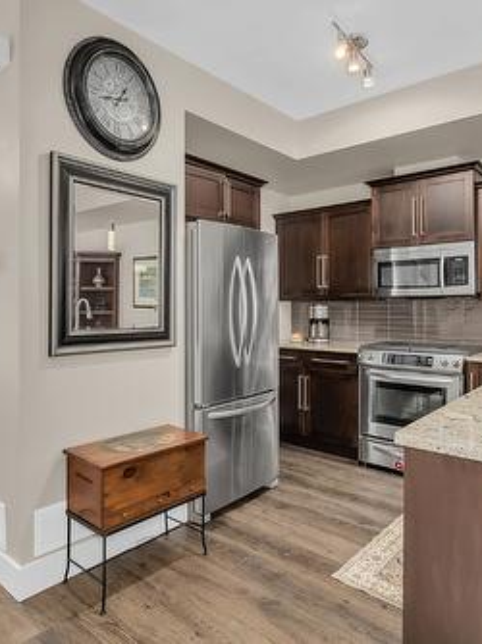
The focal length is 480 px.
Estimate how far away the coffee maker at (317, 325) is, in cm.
474.2
